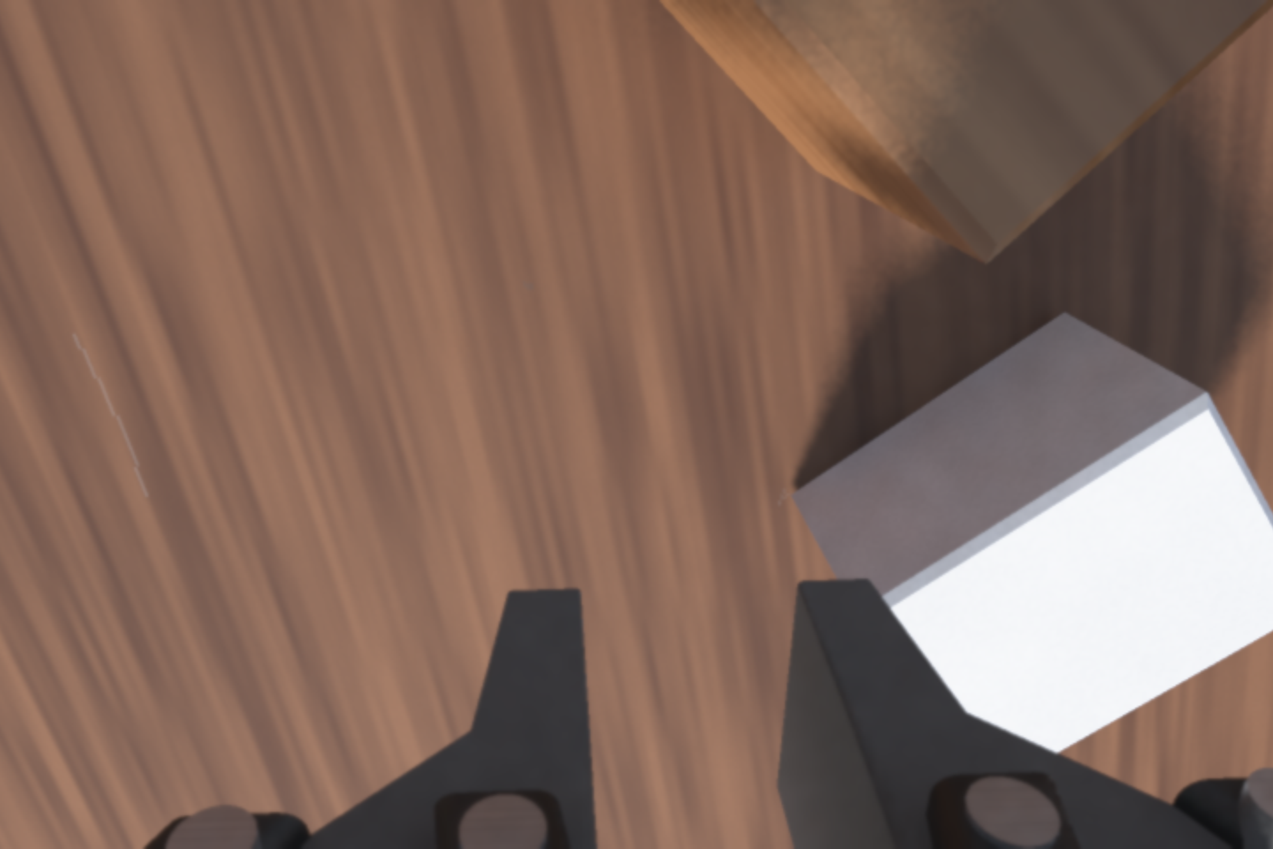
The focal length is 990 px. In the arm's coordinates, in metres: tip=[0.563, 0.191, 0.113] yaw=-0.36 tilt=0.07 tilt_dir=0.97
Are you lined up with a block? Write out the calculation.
Block: pixel (1061, 535)
Spot straight below the gripper: (614, 399)
Offset right in the image ~ 0.049 m
Offset up in the image ~ -0.006 m
Image right, in the arm's axes = (cos(yaw), sin(yaw)) = (cos(-0.36), sin(-0.36)) = (0.936, -0.352)
Image up, in the arm's axes = (-sin(yaw), cos(yaw)) = (0.352, 0.936)
Move = offset right * image right + offset up * image up = 0.049 * (0.936, -0.352) + (-0.006) * (0.352, 0.936) = (0.044, -0.023) m
New position = tip + move = (0.563, 0.191) + (0.044, -0.023) = (0.607, 0.168) m
Length of the move = sqrt(0.044**2 + (-0.023)**2) = 0.050 m
Lined up (within 0.02 m)? 0.050 >= 0.02, so no
